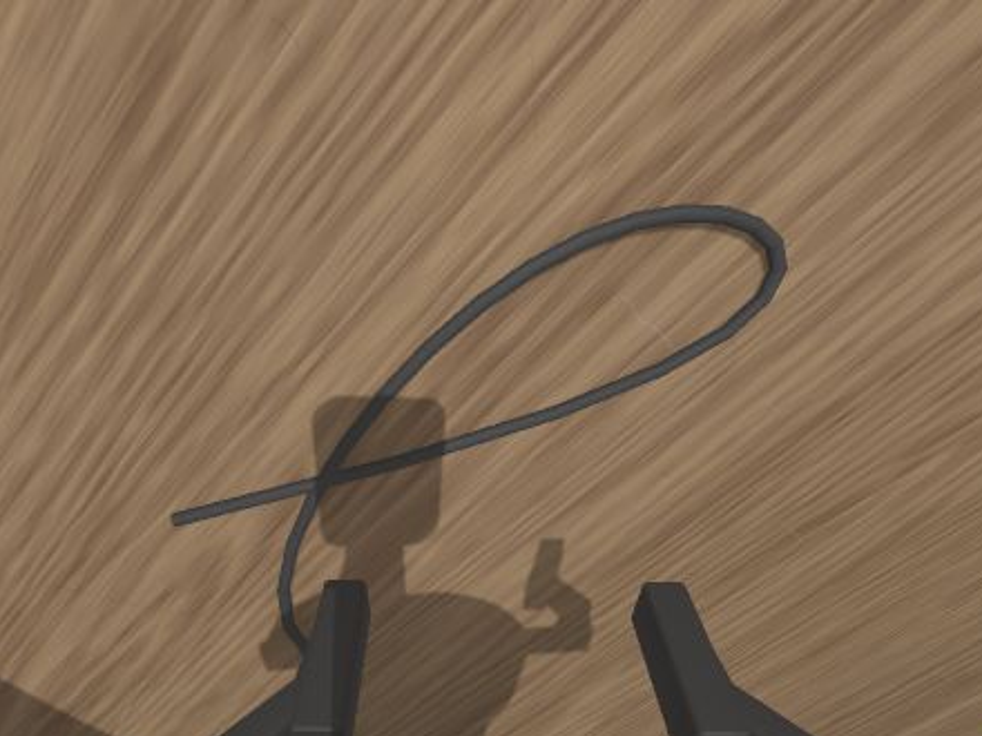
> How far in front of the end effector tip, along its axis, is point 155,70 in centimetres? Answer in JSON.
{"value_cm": 4.7}
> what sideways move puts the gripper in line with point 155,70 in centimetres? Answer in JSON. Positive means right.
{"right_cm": -6.4}
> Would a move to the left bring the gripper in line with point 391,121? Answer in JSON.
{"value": true}
